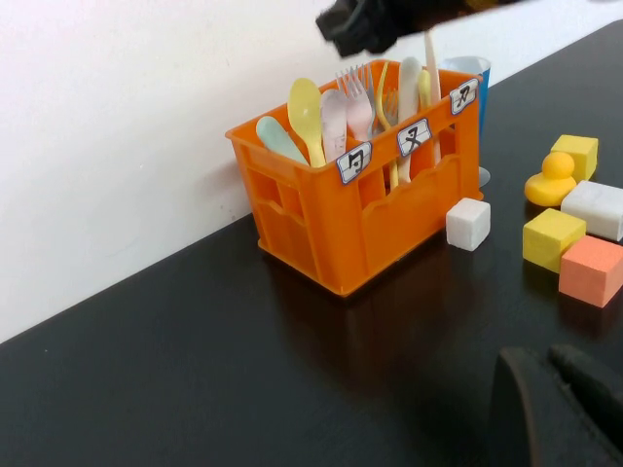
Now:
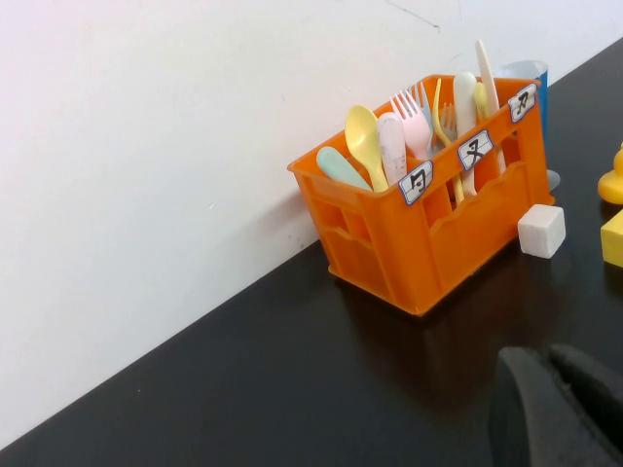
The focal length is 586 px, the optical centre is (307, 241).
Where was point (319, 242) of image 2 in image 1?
[251, 215]
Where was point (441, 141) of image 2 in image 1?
[382, 125]
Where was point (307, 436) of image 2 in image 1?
[219, 407]
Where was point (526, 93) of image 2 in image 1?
[467, 87]
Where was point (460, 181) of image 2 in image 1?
[396, 166]
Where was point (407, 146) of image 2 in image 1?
[348, 125]
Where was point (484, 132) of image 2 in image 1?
[423, 121]
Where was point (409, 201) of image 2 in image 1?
[345, 181]
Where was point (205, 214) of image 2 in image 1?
[134, 174]
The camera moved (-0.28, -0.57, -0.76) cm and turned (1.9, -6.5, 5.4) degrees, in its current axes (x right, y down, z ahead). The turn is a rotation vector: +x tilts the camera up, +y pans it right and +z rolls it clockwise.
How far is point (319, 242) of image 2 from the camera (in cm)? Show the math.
Match in image 1: (251, 215)
Lens distortion: small
Without the rotation = (251, 215) rotated by (-1.9, 6.5, -5.4) degrees = (316, 237)
Parallax in y = 237 − 242 = -5 px, too small to triangulate
Depth by eye ≈ 69.1 cm
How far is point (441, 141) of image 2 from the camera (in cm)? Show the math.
Match in image 1: (382, 125)
Lens distortion: small
Without the rotation = (382, 125) rotated by (-1.9, 6.5, -5.4) degrees = (439, 133)
Parallax in y = 133 − 141 = -8 px, too small to triangulate
Depth by eye ≈ 53.8 cm
